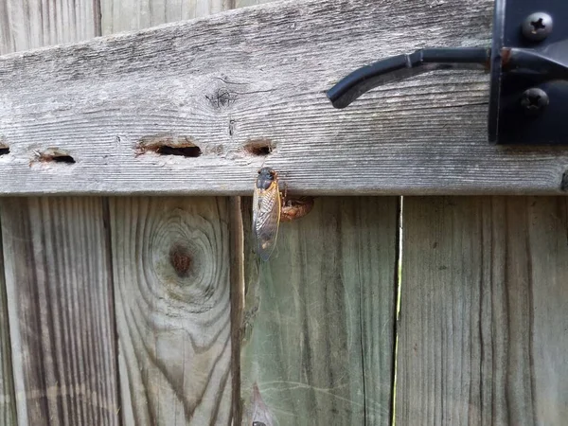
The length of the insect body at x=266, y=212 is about 4.8 cm.
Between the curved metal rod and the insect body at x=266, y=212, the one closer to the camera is the curved metal rod.
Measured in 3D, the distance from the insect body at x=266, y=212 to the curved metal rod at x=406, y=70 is 11.0 cm.
